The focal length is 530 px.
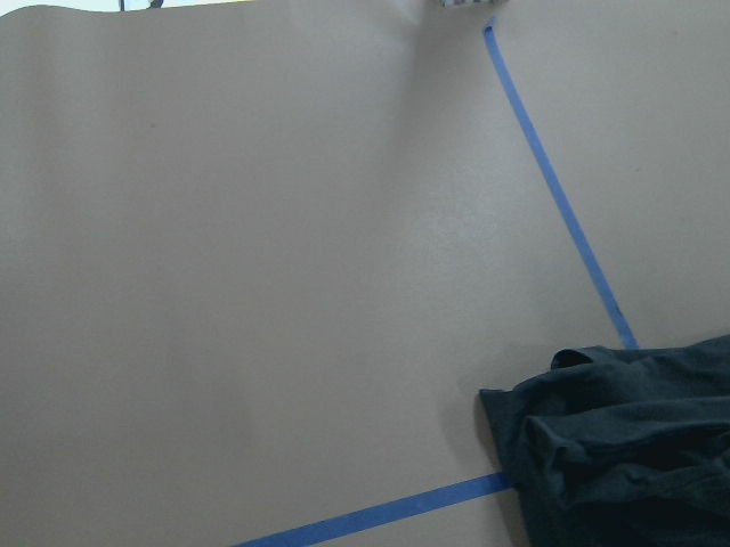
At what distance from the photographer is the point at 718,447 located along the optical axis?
11.02 inches

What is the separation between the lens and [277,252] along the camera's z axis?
350 millimetres

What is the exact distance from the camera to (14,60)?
0.386m

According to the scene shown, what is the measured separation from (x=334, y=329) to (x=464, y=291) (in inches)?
3.58

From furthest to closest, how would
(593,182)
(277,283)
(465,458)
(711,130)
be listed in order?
(711,130)
(593,182)
(277,283)
(465,458)

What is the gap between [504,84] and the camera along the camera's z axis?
1.418 feet

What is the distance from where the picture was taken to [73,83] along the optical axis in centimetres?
38.5

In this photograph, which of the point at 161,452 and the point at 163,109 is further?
the point at 163,109

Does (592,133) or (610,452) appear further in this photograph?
(592,133)

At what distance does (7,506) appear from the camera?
0.274 metres

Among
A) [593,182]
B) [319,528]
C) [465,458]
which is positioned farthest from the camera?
[593,182]

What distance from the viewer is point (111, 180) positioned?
0.357m

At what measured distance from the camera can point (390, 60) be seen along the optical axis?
428mm

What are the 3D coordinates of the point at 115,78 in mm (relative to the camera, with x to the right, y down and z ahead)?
(-184, -147, 391)

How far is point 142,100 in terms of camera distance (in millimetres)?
385

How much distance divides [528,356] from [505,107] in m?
0.203

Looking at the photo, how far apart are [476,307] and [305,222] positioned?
128 millimetres

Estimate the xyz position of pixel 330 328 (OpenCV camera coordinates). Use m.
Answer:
(-0.022, 0.033, 0.332)

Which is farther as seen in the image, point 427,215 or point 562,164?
point 562,164

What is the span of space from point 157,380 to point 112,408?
0.092 feet

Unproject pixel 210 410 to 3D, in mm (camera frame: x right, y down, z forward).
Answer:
(-89, 77, 305)

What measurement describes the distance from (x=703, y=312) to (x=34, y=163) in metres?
0.469

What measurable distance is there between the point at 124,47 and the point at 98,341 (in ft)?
0.763
